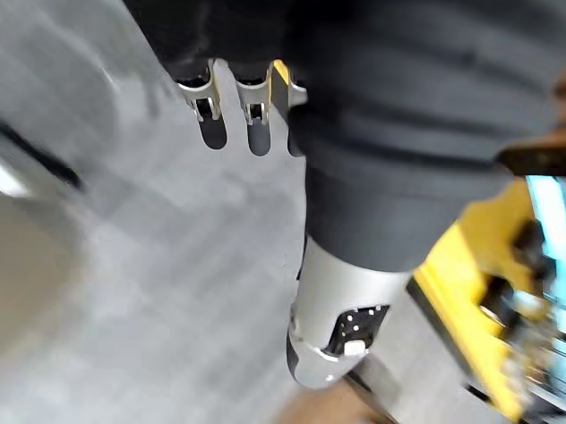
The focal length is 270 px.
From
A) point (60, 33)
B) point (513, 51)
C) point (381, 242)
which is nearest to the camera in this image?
point (513, 51)

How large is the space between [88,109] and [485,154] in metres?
0.635

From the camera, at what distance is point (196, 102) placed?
14.4 centimetres

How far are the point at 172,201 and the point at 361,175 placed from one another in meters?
0.587

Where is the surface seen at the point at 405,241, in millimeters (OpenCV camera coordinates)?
(35, 8, 75)

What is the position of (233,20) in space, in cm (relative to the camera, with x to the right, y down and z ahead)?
(-1.2, -4.8, 7.0)

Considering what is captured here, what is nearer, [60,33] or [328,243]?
[328,243]

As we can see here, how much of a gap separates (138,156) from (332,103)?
590 mm

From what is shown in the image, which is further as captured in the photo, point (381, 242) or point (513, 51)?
point (381, 242)

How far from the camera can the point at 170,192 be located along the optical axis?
0.588 m

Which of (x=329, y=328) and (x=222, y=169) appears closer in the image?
(x=329, y=328)

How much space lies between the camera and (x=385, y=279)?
0.271 ft

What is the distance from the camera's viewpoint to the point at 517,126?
0.056 meters

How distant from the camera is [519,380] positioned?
0.864 metres

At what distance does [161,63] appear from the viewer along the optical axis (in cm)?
9.9

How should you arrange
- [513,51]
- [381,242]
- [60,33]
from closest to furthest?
[513,51] < [381,242] < [60,33]

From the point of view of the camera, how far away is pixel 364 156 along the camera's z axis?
0.061m

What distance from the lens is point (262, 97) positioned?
0.154 meters

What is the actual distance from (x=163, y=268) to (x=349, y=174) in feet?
2.038

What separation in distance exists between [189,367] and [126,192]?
43.9cm

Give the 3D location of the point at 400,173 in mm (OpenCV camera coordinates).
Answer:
(26, -9, 60)

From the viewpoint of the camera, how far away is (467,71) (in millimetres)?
47
